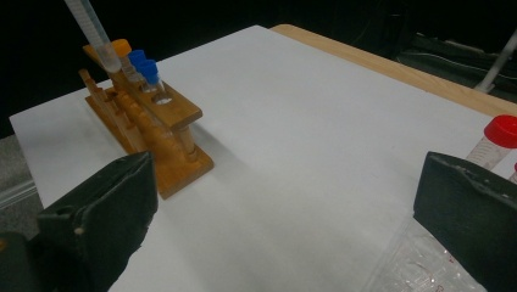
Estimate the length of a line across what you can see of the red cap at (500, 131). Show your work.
Real size ≈ 1.9 cm
Endpoints: (500, 116), (500, 145)
Size in pixels = 145 - 116 = 29 px
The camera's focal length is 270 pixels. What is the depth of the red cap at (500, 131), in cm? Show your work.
Distance from the camera = focal length * real size / size in pixels = 270 * 1.9 / 29 = 17.7 cm
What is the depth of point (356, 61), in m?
0.524
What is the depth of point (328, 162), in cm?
31.5
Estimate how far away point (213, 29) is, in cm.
112.1
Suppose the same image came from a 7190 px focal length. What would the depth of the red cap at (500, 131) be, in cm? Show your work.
Distance from the camera = focal length * real size / size in pixels = 7190 * 1.9 / 29 = 471.1 cm
